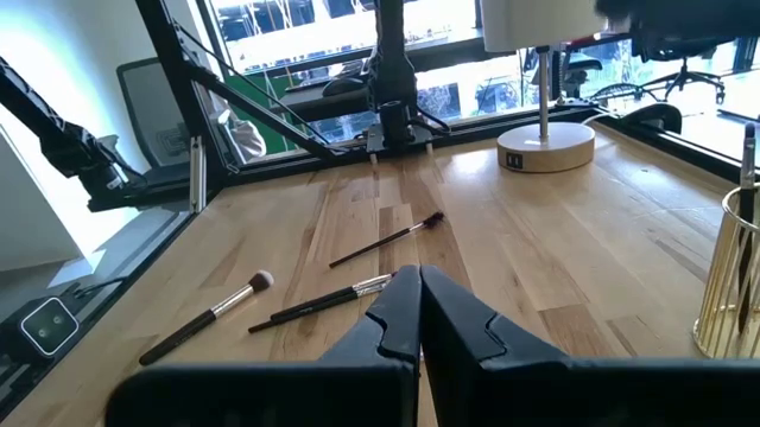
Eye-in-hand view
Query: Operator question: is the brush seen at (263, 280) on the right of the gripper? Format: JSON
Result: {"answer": false}
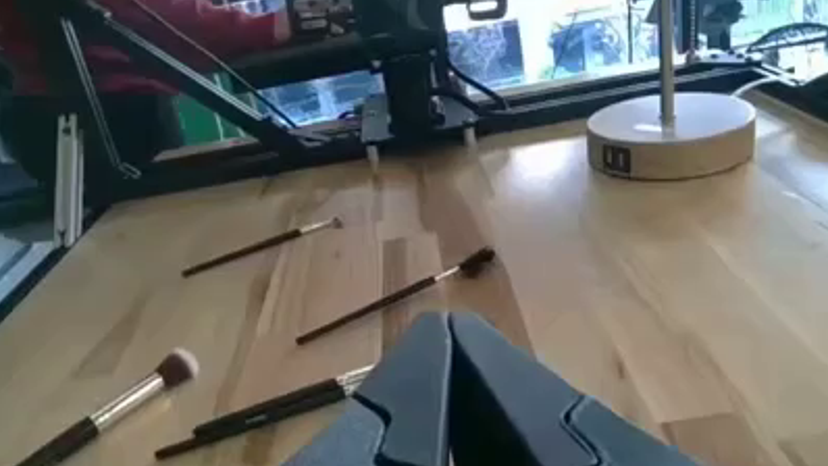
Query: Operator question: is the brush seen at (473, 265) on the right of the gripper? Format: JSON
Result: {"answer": true}
